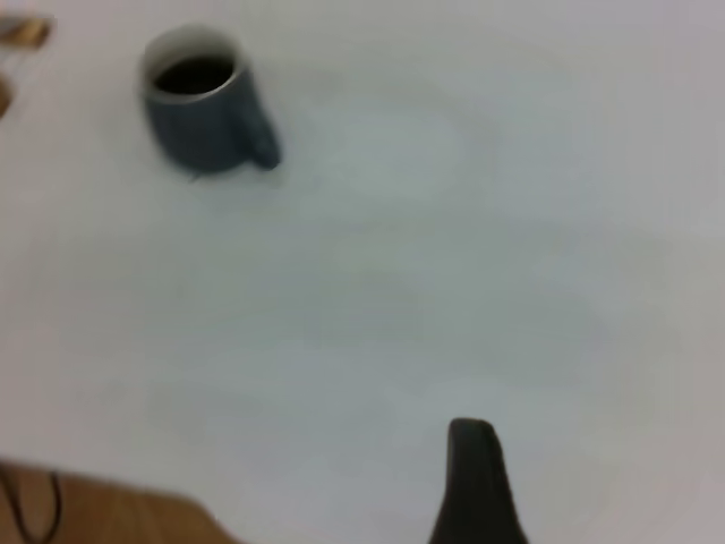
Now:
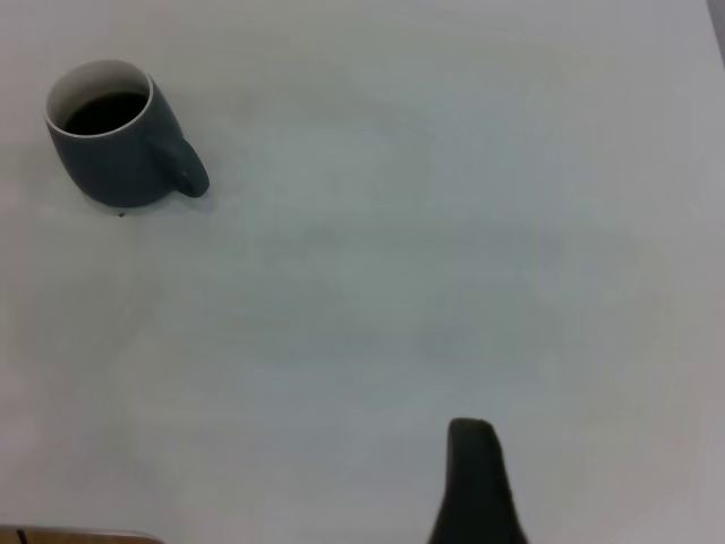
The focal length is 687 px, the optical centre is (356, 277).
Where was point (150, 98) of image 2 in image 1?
[237, 67]
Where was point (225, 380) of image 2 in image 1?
[277, 350]
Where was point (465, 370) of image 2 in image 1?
[513, 371]
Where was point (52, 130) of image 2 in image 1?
[141, 89]
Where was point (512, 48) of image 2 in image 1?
[602, 52]
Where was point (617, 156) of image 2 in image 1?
[698, 175]
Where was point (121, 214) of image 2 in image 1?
[195, 179]
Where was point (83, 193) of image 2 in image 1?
[162, 153]
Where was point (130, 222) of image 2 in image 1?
[205, 188]
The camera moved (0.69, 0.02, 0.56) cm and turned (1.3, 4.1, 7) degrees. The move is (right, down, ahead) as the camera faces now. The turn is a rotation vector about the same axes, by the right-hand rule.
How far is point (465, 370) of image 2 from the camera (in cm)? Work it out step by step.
Same point in image 1: (513, 371)
Lens distortion: small
With the camera's turn undone = (513, 371) rotated by (-1.3, -4.1, -7) degrees = (474, 369)
Disparity in x = 474 - 465 = 9 px, too small to triangulate
Depth by eye ~ 49.9 cm
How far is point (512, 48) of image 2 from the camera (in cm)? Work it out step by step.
Same point in image 1: (602, 52)
Lens distortion: small
With the camera's turn undone = (602, 52) rotated by (-1.3, -4.1, -7) degrees = (519, 49)
Disparity in x = 519 - 512 = 7 px, too small to triangulate
Depth by eye ~ 65.7 cm
